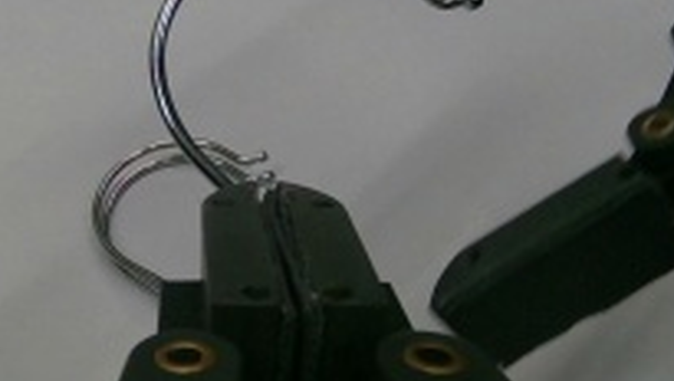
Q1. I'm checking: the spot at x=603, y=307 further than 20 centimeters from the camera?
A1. No.

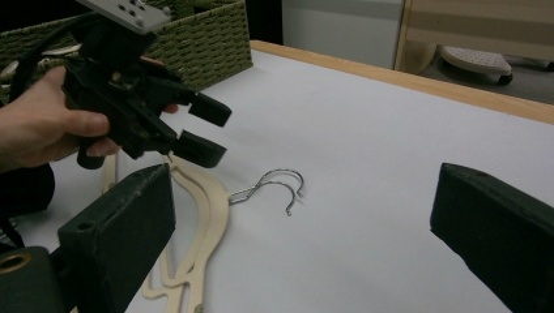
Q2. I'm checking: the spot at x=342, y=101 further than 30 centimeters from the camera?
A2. Yes.

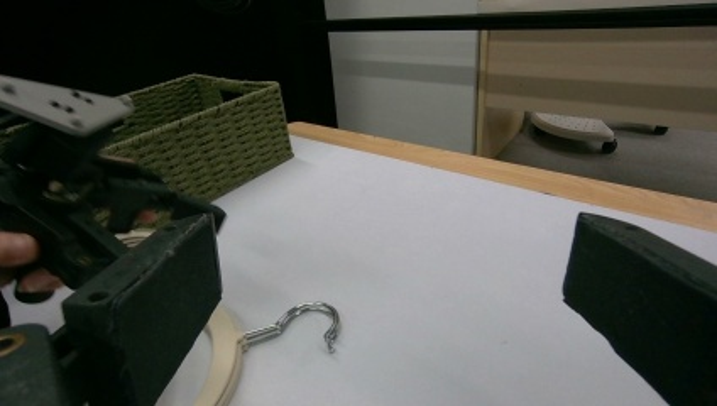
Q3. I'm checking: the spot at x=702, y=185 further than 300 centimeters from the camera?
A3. No.

